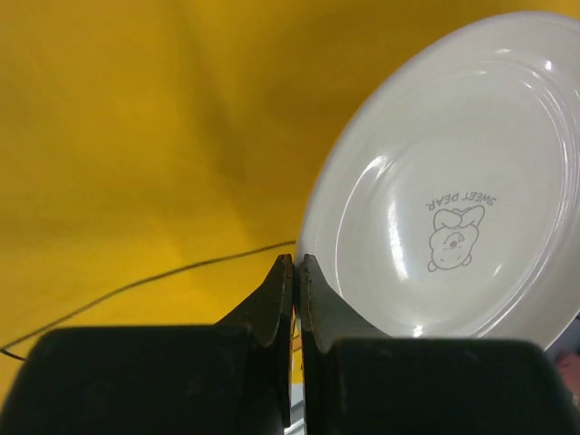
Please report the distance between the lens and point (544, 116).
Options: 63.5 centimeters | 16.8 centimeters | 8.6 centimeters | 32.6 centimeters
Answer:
16.8 centimeters
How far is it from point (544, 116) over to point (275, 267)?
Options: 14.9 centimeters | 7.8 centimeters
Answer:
14.9 centimeters
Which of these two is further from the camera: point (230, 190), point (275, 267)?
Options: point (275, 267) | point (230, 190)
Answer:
point (230, 190)
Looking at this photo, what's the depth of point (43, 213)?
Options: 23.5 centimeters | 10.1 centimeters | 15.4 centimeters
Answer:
15.4 centimeters
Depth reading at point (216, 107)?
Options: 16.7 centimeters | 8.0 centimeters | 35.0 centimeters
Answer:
16.7 centimeters
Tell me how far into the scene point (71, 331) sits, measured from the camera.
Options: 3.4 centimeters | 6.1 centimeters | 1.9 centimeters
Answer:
3.4 centimeters
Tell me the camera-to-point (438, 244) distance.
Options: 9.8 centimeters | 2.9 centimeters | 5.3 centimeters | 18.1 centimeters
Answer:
18.1 centimeters
